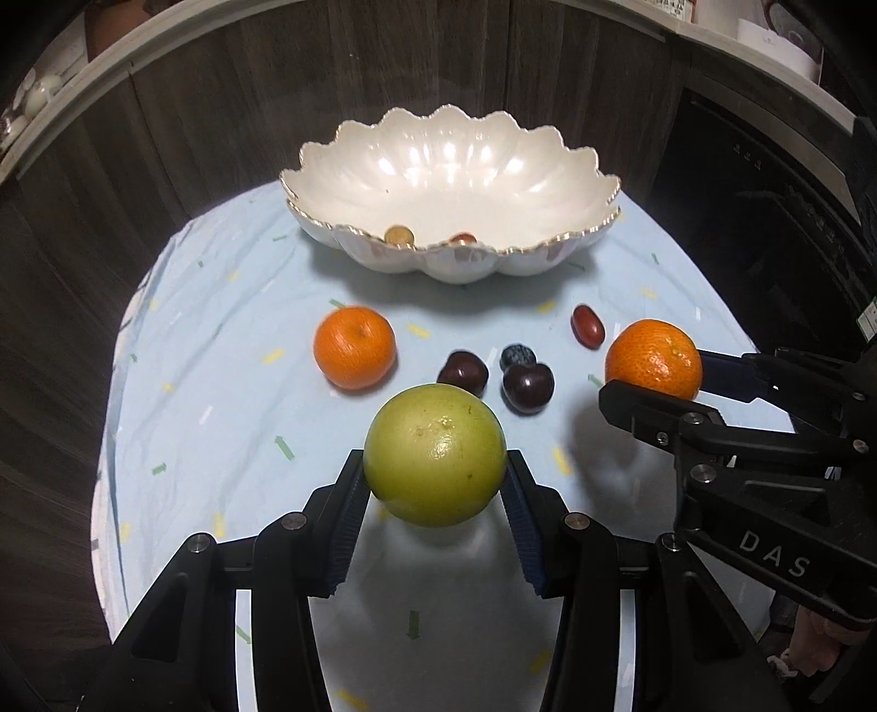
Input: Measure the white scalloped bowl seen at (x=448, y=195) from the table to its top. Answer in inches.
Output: 2.6 inches.
